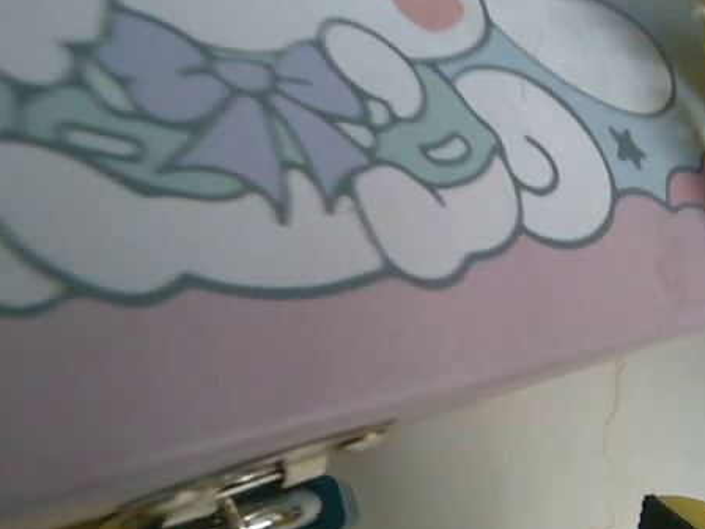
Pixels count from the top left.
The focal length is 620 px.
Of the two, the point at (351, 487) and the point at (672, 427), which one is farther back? The point at (672, 427).
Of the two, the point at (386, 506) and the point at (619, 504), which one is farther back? The point at (619, 504).
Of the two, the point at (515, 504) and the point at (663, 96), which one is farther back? The point at (515, 504).
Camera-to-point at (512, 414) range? About 5.6 inches.
